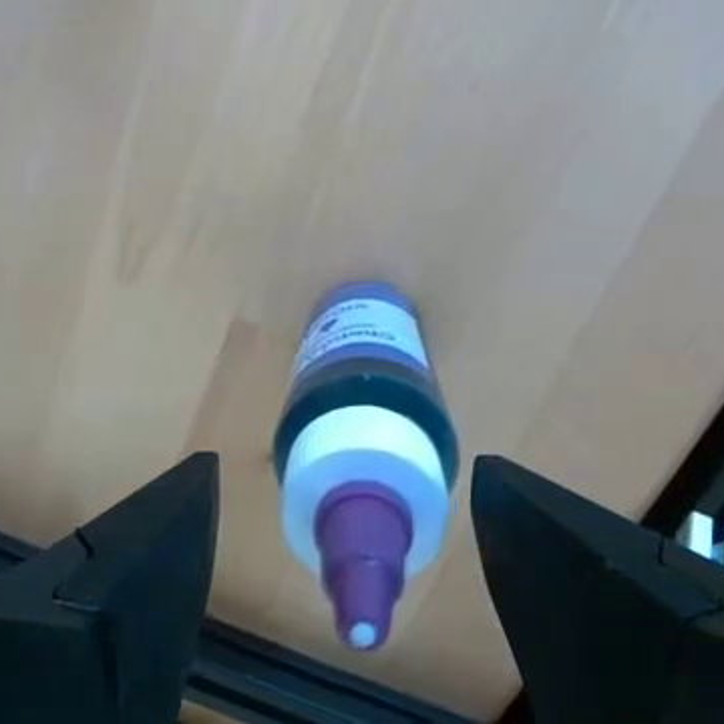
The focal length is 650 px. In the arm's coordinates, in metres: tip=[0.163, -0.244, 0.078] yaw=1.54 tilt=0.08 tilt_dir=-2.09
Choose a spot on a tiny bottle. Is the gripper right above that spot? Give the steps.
Tiny bottle: pixel (369, 411)
Spot straight below the gripper: (343, 481)
Gap right in the image ≈ 0.004 m
Gap up in the image ≈ 0.012 m
Image right, in the arm's axes = (cos(yaw), sin(yaw)) = (cos(1.54), sin(1.54)) = (0.031, 1.000)
Image up, in the arm's axes = (-sin(yaw), cos(yaw)) = (-1.000, 0.031)
Move = gap right × image right + gap up × image up = 0.004 × (0.031, 1.000) + 0.012 × (-1.000, 0.031) = (-0.012, 0.004) m
Goal = tip + move = (0.163, -0.244) + (-0.012, 0.004) = (0.151, -0.240) m
Distance to move = √((-0.012)² + 0.004²) = 0.013 m
Lined up (within 0.02 m)? 0.013 < 0.02, so yes
